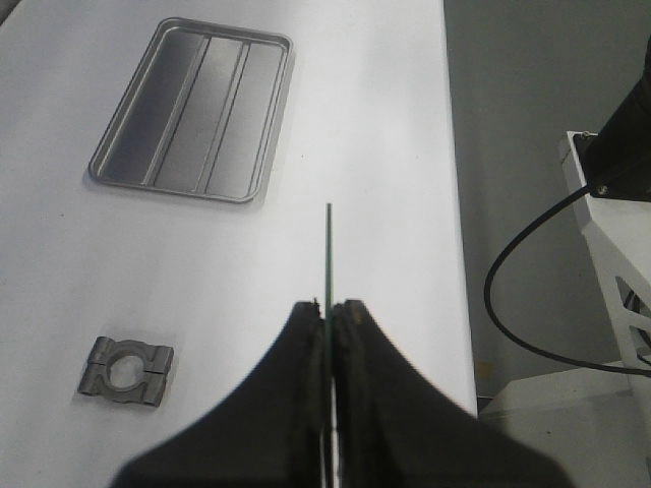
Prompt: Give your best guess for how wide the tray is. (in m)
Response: 0.147 m

